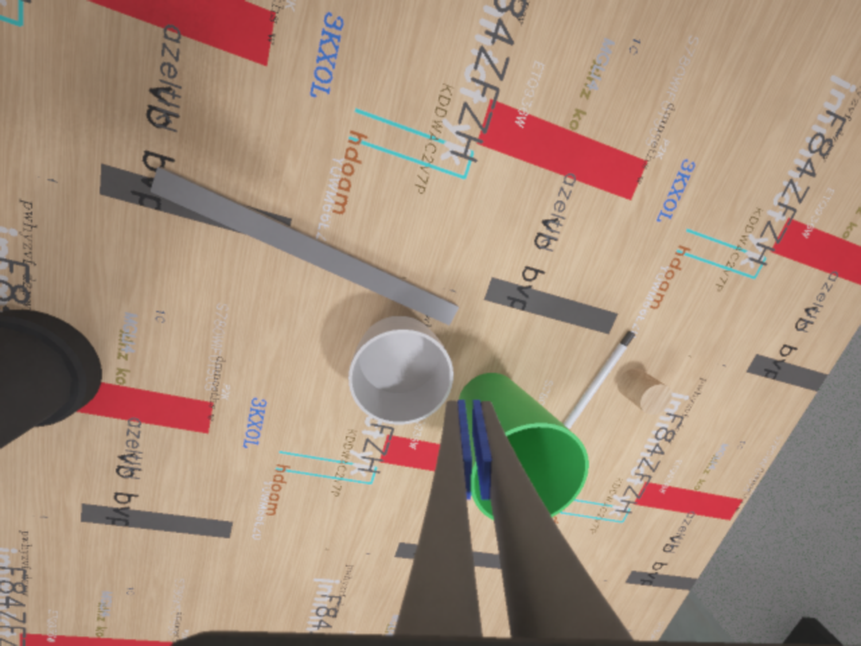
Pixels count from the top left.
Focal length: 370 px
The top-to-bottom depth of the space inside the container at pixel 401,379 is 0.041m.
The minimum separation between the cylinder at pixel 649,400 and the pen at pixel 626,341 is 0.018m.
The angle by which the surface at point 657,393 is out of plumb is 89 degrees.
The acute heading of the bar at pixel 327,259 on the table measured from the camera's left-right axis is 27 degrees.
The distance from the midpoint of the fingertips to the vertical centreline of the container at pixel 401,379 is 0.056m.
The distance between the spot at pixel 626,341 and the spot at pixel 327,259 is 0.274m.
